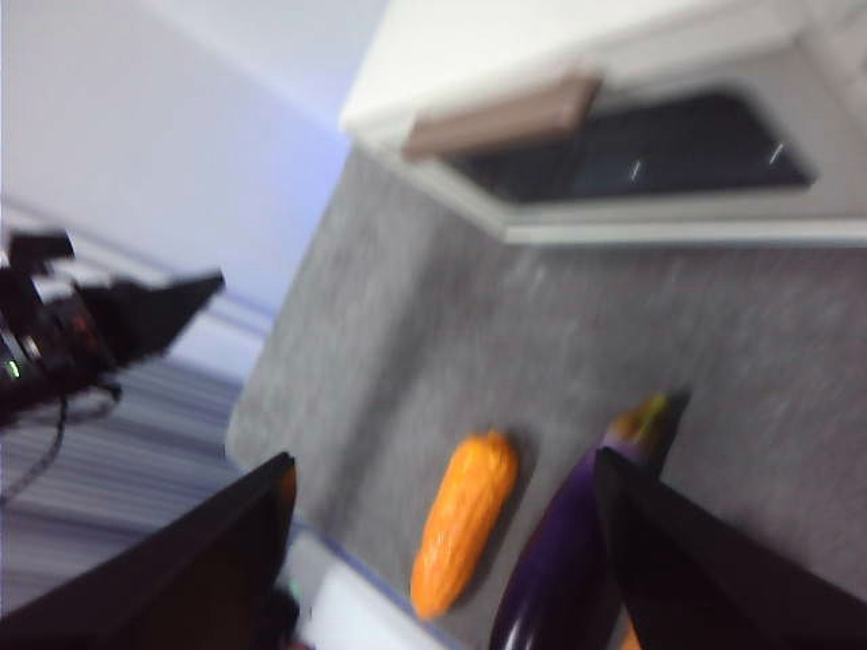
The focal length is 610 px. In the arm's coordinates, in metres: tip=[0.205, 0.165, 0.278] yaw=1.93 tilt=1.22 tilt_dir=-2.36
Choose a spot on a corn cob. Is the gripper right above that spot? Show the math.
Corn cob: pixel (463, 522)
Going straight down, the gripper lands: right of the picture
Offset right in the picture ≈ -0.215 m
Offset up in the picture ≈ 0.097 m
Picture right, in the arm's axes = (cos(yaw), sin(yaw)) = (cos(1.93), sin(1.93)) = (-0.352, 0.936)
Picture up, in the arm's axes = (-sin(yaw), cos(yaw)) = (-0.936, -0.352)
Move = offset right × picture right + offset up × picture up = -0.215 × (-0.352, 0.936) + 0.097 × (-0.936, -0.352) = (-0.015, -0.235) m
New position = tip + move = (0.205, 0.165) + (-0.015, -0.235) = (0.190, -0.070) m
Length of the move = √((-0.015)² + (-0.235)²) = 0.235 m
Lined up (within 0.02 m)? 0.235 ≥ 0.02, so no
